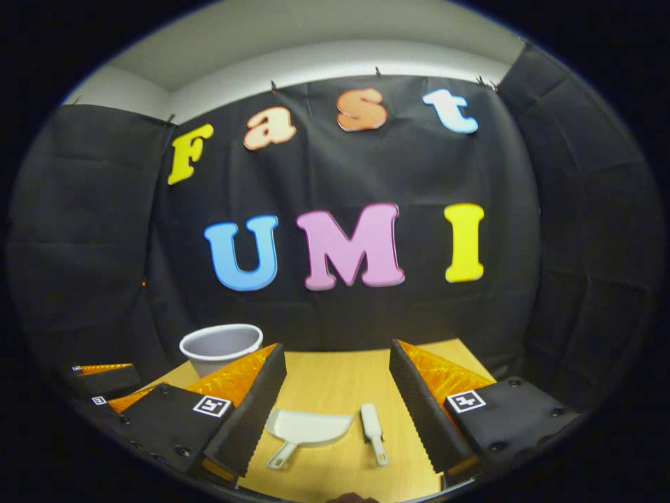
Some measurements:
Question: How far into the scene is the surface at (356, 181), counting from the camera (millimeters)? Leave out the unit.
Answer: 547

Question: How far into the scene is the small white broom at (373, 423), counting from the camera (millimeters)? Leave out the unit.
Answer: 266

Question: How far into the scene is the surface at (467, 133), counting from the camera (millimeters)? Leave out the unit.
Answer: 483

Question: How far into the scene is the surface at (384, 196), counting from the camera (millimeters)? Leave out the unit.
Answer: 541

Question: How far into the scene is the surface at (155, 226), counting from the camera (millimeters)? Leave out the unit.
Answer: 670

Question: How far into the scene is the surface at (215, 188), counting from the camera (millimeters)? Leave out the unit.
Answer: 616

